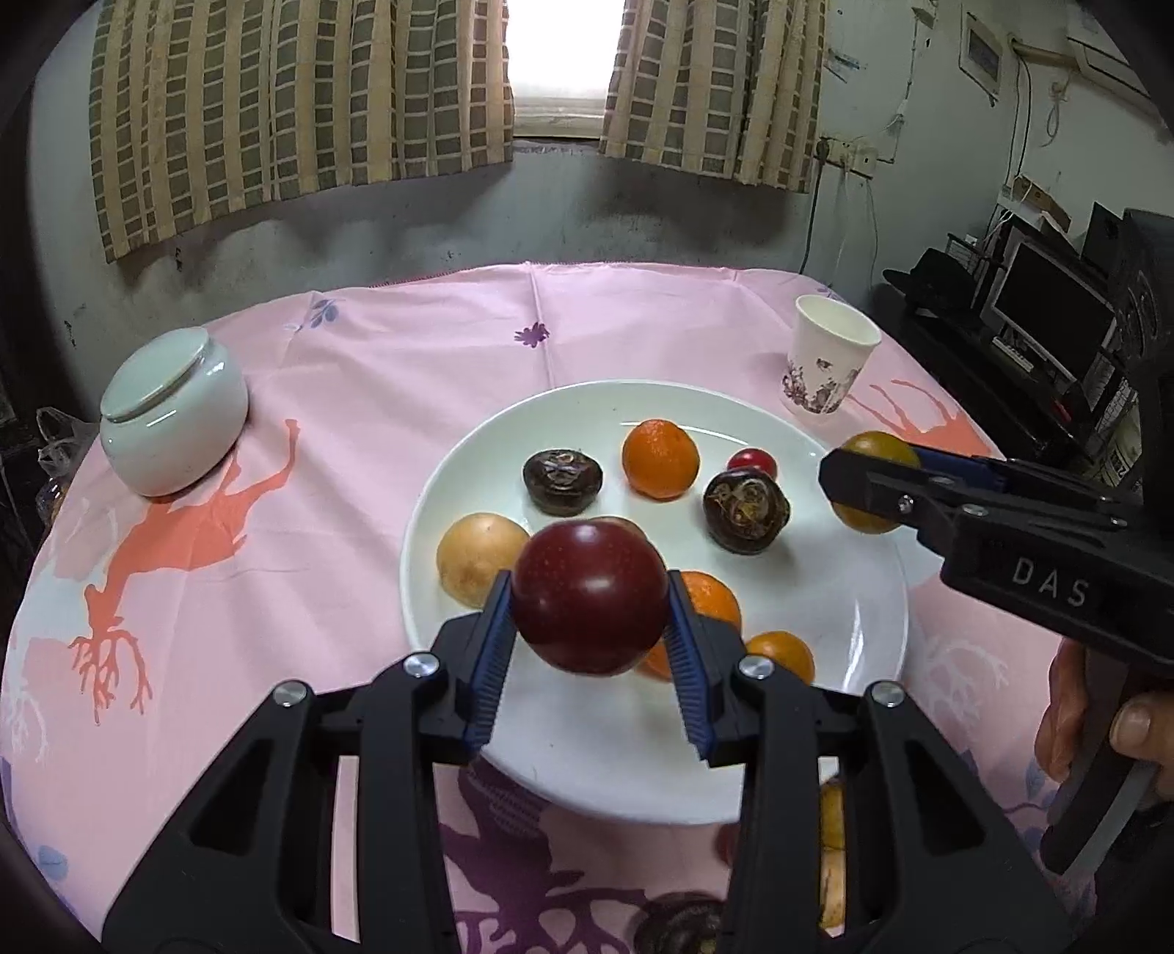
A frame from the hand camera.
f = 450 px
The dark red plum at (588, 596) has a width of 37 millimeters.
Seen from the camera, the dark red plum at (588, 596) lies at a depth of 99 millimeters.
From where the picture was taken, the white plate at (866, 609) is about 196 millimeters away.
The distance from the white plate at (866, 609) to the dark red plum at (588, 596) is 183 millimeters.
